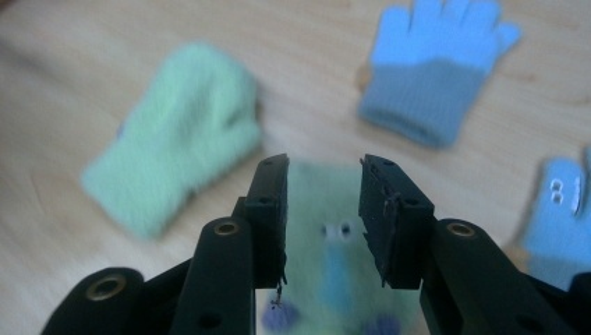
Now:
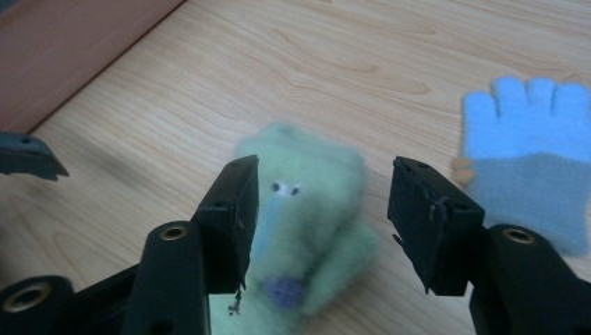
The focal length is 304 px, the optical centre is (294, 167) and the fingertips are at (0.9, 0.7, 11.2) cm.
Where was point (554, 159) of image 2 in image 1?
[449, 65]
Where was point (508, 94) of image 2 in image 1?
[423, 8]
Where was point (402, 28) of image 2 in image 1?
out of view
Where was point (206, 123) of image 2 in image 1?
[131, 33]
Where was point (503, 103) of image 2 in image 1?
[417, 18]
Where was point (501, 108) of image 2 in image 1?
[413, 21]
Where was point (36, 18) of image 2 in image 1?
out of view
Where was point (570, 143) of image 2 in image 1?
[469, 51]
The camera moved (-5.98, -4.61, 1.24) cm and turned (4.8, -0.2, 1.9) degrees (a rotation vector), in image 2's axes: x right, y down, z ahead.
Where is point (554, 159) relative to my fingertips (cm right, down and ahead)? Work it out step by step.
Same point in image 1: (449, 65)
Lens distortion: small
With the camera's turn undone = (449, 65) rotated by (-4.8, 0.2, -1.9) degrees = (444, 88)
Shift in x = 444 - 554 = -110 px
Pixels from centre = 444 - 294 = 150 px
Depth = (focal length * move right - pixels from centre * move ahead) / shift = (304 * (-5.98) - 150 * 1.24) / (-110) = (-1817.92 - 186) / (-110) = -2003.92 / (-110) = 18.2 cm
Right of the camera ≈ 15.7 cm
Down from the camera ≈ -0.4 cm
Offset = (right, down, depth) - fingertips = (15.7, -0.4, 18.2) - (0.9, 0.7, 11.2) = (14.8, -1.1, 7.0) cm
Between the fingers? no
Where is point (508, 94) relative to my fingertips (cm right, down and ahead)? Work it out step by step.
Same point in image 1: (423, 8)
Lens distortion: small
With the camera's turn undone = (423, 8) rotated by (-4.8, 0.2, -1.9) degrees = (414, 35)
Shift in x = 414 - 508 = -94 px
Pixels from centre = 414 - 294 = 120 px
Depth = (focal length * move right - pixels from centre * move ahead) / shift = (304 * (-5.98) - 120 * 1.24) / (-94) = (-1817.92 - 148.8) / (-94) = -1966.72 / (-94) = 20.9 cm
Right of the camera = (x - centre x) * depth / focal length = (508 - 294) * 20.9 / 304 = 14.7 cm
Down from the camera = (y - centre y) * depth / focal length = (94 - 167) * 20.9 / 304 = -5.0 cm
Offset = (right, down, depth) - fingertips = (14.7, -5.0, 20.9) - (0.9, 0.7, 11.2) = (13.8, -5.7, 9.7) cm
Between the fingers? no
